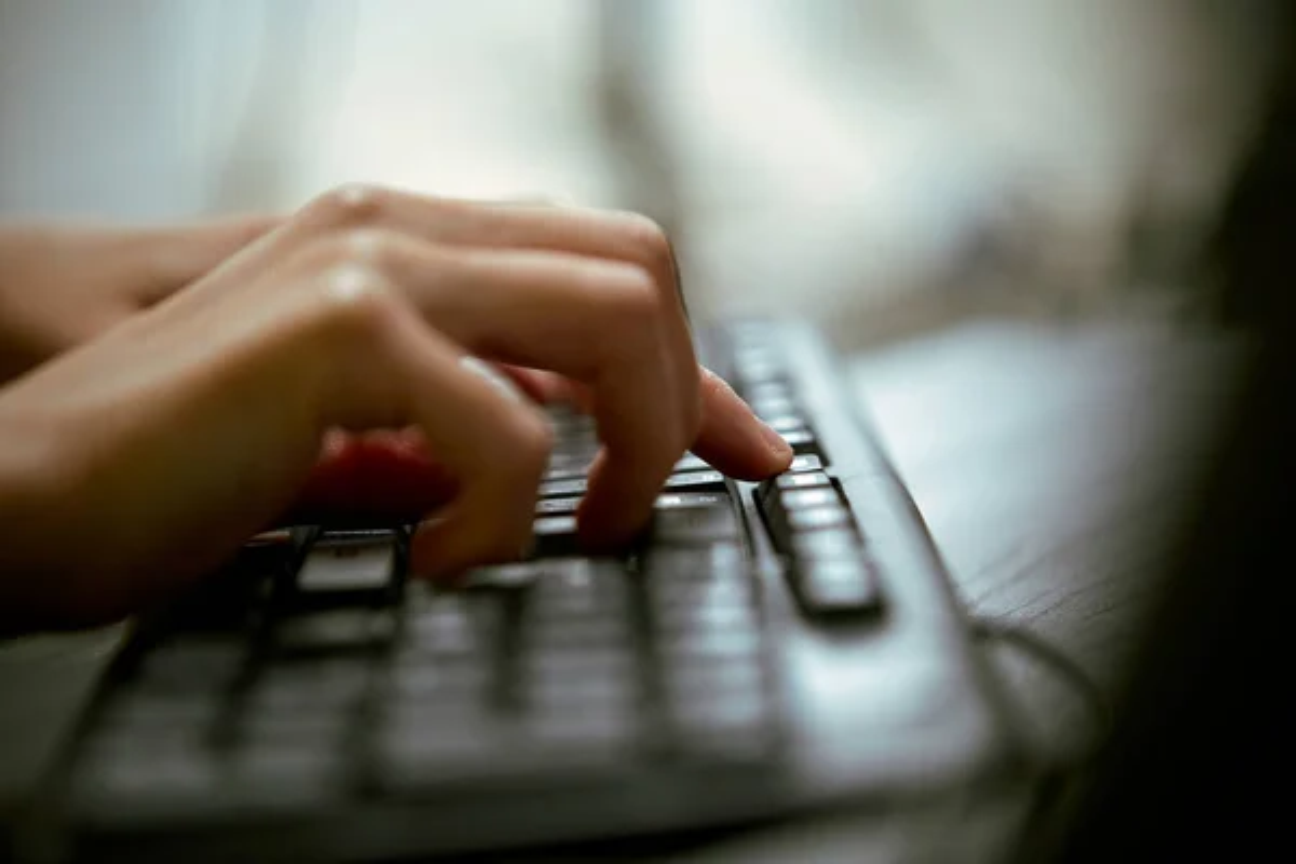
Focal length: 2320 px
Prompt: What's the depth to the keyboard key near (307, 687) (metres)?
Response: Relative to the camera, the keyboard key near (307, 687) sits at a depth of 0.331 m.

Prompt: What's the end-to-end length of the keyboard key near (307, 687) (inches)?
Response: Judging from the image, the keyboard key near (307, 687) is about 0.7 in long.

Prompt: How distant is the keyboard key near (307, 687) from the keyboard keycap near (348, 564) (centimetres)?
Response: The keyboard keycap near (348, 564) and the keyboard key near (307, 687) sit about 4.0 cm from each other.

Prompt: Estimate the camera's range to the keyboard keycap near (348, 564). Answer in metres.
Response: Measured from the camera, the keyboard keycap near (348, 564) is 0.367 m away.

